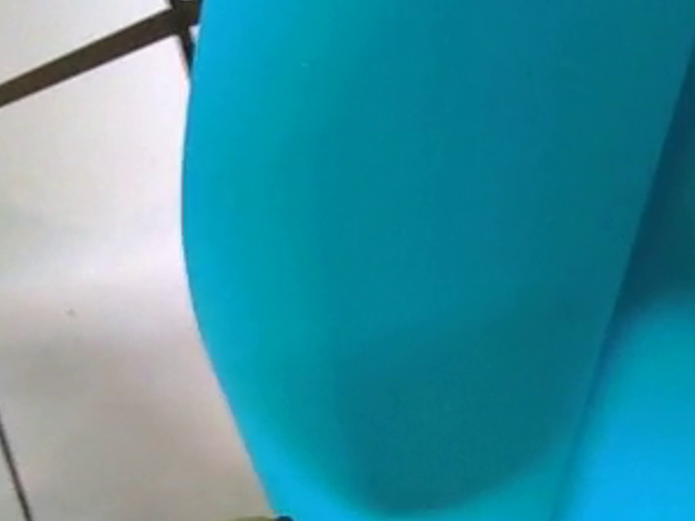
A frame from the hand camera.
How much distance separates the camera from the point at 670,175? Report lengths in centimetres. 9.4 centimeters
Is it the point at 36,76 or the point at 684,295 that's farther from the camera? The point at 36,76
Q: distance between the point at 192,463 and the point at 170,335? Report lengths in centimetres. 2.4 centimeters
I want to know how far the point at 170,335 is from the camera. Report lengths in centimetres. 16.5 centimeters
